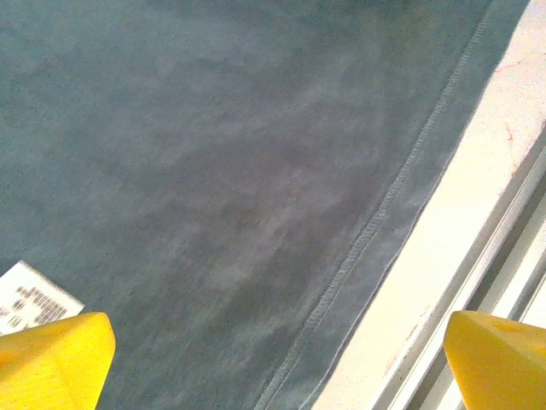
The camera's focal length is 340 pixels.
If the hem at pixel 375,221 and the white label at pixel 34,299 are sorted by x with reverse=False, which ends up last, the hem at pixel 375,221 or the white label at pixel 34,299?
the hem

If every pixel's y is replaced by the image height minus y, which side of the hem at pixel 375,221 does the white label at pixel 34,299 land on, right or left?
left

